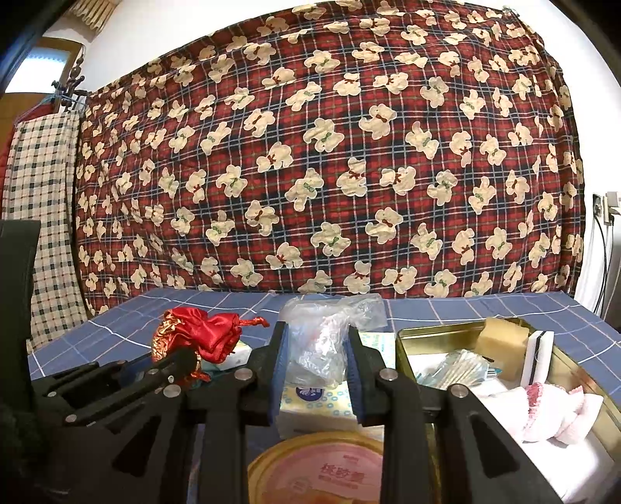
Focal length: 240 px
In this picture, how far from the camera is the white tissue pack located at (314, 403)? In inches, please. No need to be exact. That's 6 in.
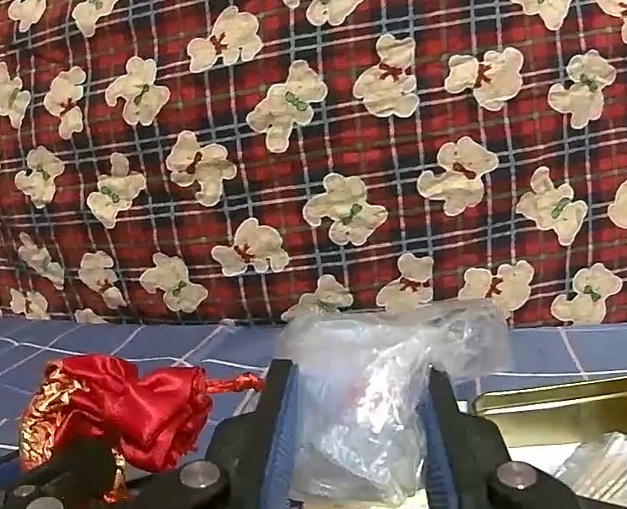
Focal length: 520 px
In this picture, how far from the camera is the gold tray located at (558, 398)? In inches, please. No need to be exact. That's 10 in.
